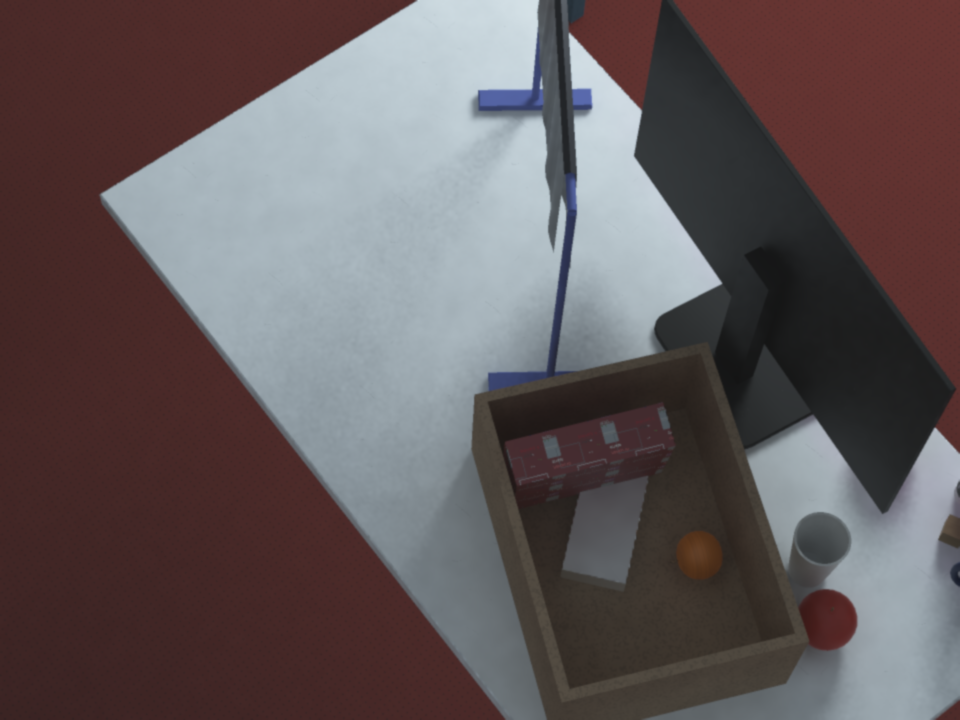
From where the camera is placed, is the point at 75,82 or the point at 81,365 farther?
the point at 75,82

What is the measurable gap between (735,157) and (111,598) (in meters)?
1.440

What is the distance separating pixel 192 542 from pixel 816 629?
1.264 m

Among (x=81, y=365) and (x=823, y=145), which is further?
(x=823, y=145)

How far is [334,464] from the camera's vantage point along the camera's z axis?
2674mm

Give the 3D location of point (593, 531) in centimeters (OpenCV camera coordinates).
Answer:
(14.3, 21.6, 260.8)

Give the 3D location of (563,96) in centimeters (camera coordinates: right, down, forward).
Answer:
(9.6, -30.2, 237.2)

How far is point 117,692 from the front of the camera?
10.883ft

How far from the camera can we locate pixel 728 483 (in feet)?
8.446

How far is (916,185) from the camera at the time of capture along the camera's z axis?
12.352ft

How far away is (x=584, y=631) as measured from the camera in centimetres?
258.3

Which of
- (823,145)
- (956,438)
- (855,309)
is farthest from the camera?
(823,145)

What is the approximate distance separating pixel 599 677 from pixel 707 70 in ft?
2.472

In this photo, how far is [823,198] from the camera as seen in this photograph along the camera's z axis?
3748 millimetres

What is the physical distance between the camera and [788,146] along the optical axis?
12.445 feet

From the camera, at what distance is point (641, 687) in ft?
7.882

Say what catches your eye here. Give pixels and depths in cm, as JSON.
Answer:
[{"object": "cup", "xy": [817, 548], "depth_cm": 262.1}]

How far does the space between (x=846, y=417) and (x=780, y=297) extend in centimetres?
16.7
